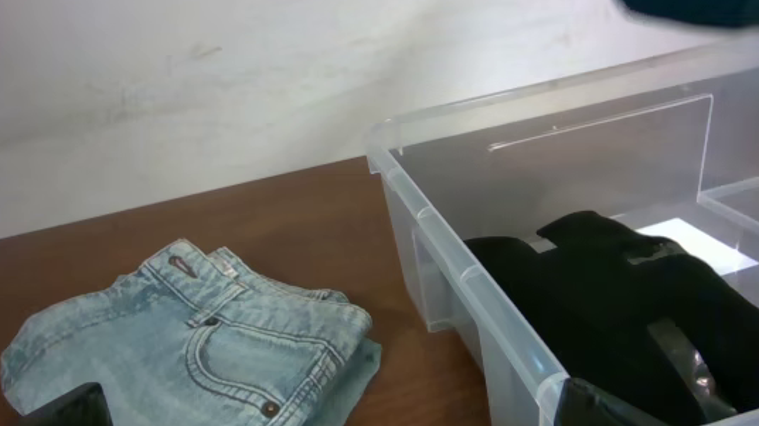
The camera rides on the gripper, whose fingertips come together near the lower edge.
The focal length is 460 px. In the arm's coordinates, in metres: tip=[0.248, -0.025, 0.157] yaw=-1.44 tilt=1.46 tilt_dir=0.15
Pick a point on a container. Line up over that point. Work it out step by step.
Container: pixel (645, 142)
Going straight down, the gripper lands: below the picture
Error right in the picture: about 0.242 m
Error up in the picture: about 0.304 m
Picture right, in the arm's axes = (cos(yaw), sin(yaw)) = (cos(-1.44), sin(-1.44)) = (0.130, -0.991)
Picture up, in the arm's axes = (-sin(yaw), cos(yaw)) = (0.991, 0.130)
Move = error right * picture right + error up * picture up = 0.242 * (0.130, -0.991) + 0.304 * (0.991, 0.130) = (0.333, -0.200) m
Target = tip + move = (0.248, -0.025) + (0.333, -0.200) = (0.581, -0.225) m
Distance to move = sqrt(0.333^2 + (-0.200)^2) = 0.388 m
Lined up before moving (within 0.02 m)? 0.388 >= 0.02, so no
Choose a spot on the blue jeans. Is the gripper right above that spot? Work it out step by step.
Blue jeans: pixel (230, 357)
Going straight down, the gripper lands: below the picture
Error right in the picture: about -0.093 m
Error up in the picture: about 0.150 m
Picture right, in the arm's axes = (cos(yaw), sin(yaw)) = (cos(-1.44), sin(-1.44)) = (0.130, -0.991)
Picture up, in the arm's axes = (-sin(yaw), cos(yaw)) = (0.991, 0.130)
Move = error right * picture right + error up * picture up = -0.093 * (0.130, -0.991) + 0.150 * (0.991, 0.130) = (0.137, 0.112) m
Target = tip + move = (0.248, -0.025) + (0.137, 0.112) = (0.385, 0.087) m
Distance to move = sqrt(0.137^2 + 0.112^2) = 0.177 m
Lined up (within 0.02 m)? 0.177 >= 0.02, so no
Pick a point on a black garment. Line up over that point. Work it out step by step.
Black garment: pixel (616, 282)
Going straight down, the gripper lands: below the picture
Error right in the picture: about 0.142 m
Error up in the picture: about 0.144 m
Picture right, in the arm's axes = (cos(yaw), sin(yaw)) = (cos(-1.44), sin(-1.44)) = (0.130, -0.991)
Picture up, in the arm's axes = (-sin(yaw), cos(yaw)) = (0.991, 0.130)
Move = error right * picture right + error up * picture up = 0.142 * (0.130, -0.991) + 0.144 * (0.991, 0.130) = (0.161, -0.122) m
Target = tip + move = (0.248, -0.025) + (0.161, -0.122) = (0.409, -0.147) m
Distance to move = sqrt(0.161^2 + (-0.122)^2) = 0.202 m
Lined up before moving (within 0.02 m)? 0.202 >= 0.02, so no
